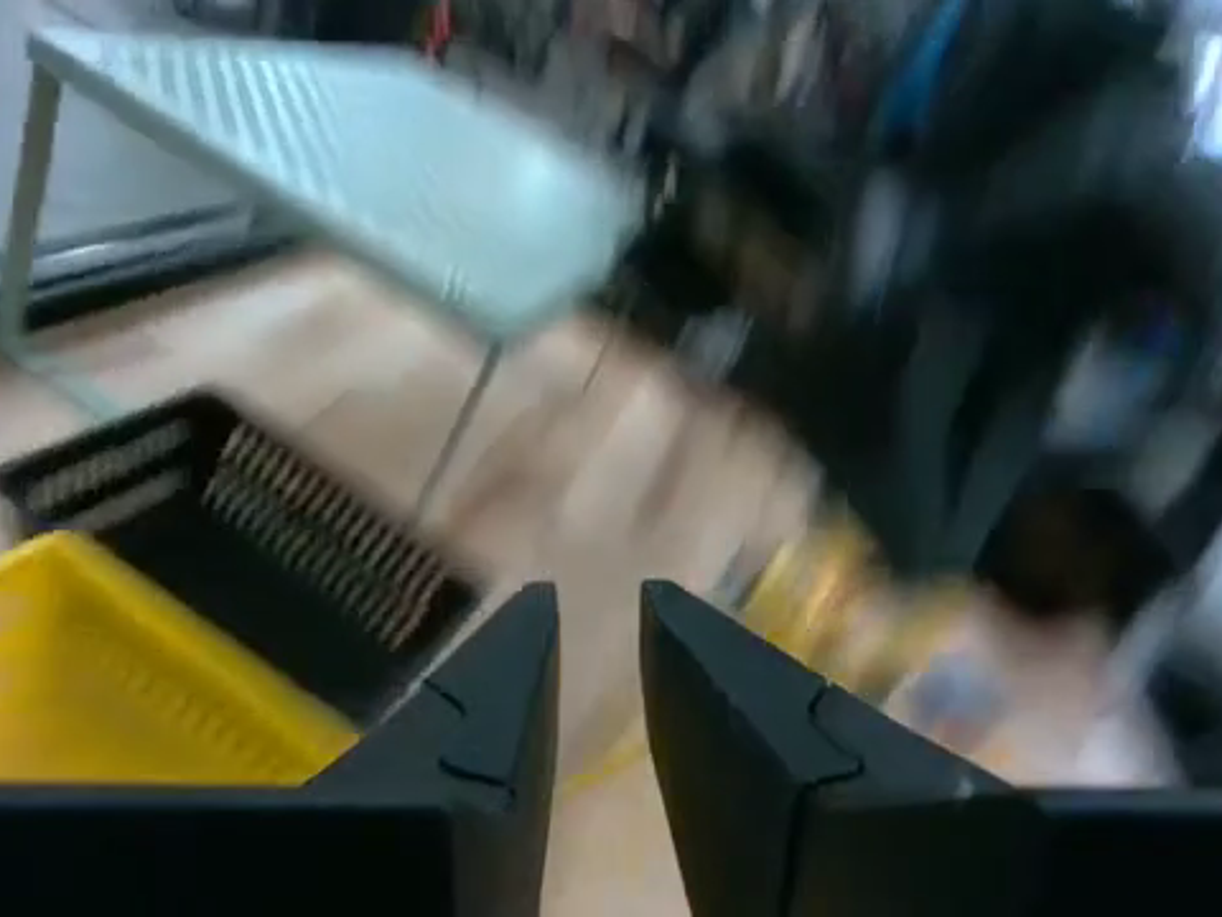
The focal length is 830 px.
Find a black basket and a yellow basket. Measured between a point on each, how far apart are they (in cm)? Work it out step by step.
Black basket: pixel (202, 497), depth ≈ 37.4 cm
Yellow basket: pixel (44, 678), depth ≈ 27.5 cm
Gap in the image plane ≈ 5.9 cm
Depth gap = 37.4 − 27.5 = 9.9 cm
Distance = √(gap in the image plane² + depth gap²) = √(5.9² + 9.9²) = 11.5 cm
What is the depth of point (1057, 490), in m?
0.217
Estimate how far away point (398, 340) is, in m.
0.592
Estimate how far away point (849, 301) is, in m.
0.216
